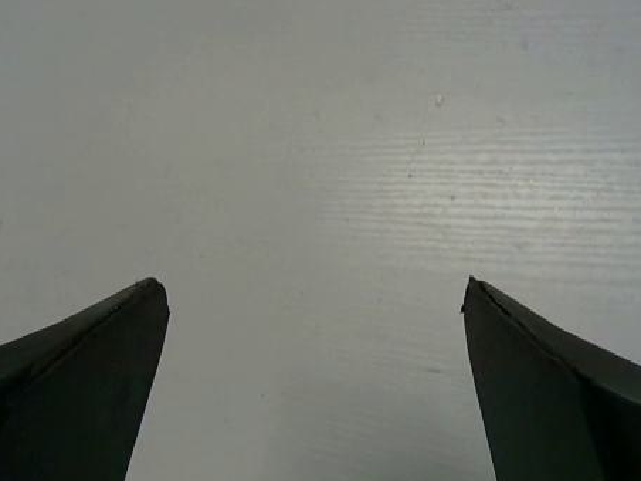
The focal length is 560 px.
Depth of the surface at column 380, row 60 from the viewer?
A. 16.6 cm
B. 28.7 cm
B
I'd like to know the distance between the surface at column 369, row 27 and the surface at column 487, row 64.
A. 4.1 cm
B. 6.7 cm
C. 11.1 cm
B
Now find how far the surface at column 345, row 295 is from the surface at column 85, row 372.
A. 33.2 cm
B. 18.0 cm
B
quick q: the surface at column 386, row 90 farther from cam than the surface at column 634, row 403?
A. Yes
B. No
A
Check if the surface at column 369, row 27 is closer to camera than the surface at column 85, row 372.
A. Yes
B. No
B
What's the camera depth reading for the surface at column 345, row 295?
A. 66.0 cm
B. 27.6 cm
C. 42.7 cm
B
